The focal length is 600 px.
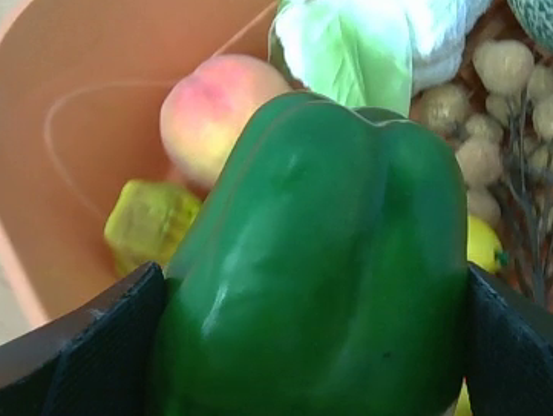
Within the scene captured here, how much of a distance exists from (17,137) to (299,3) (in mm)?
154

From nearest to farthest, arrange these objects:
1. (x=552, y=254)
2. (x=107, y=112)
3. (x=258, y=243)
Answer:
(x=258, y=243), (x=552, y=254), (x=107, y=112)

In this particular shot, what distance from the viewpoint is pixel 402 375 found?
0.381 ft

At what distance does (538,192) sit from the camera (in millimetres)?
269

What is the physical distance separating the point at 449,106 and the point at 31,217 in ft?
0.678

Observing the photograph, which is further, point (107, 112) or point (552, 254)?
point (107, 112)

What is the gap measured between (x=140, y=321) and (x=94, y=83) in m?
0.224

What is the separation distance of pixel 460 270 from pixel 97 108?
0.252 m

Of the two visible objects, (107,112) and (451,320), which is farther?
(107,112)

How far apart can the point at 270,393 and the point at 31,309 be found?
0.492 ft

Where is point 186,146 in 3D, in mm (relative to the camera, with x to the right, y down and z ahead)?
(-48, -33, 325)

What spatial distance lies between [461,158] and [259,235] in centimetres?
18.2

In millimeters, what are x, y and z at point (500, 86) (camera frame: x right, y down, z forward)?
(102, -55, 262)

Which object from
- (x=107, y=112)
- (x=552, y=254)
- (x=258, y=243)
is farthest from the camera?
(x=107, y=112)

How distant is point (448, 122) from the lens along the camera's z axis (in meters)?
0.298

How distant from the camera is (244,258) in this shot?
4.21 inches

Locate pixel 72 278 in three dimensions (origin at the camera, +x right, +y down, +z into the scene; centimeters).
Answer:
(-8.7, 3.0, 26.0)

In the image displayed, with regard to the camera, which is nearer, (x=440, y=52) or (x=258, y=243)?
(x=258, y=243)

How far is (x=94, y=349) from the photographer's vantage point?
0.102m

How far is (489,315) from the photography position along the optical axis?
0.118 m

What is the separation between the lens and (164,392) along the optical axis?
0.384ft

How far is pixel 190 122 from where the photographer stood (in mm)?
321

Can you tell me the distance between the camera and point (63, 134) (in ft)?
1.024
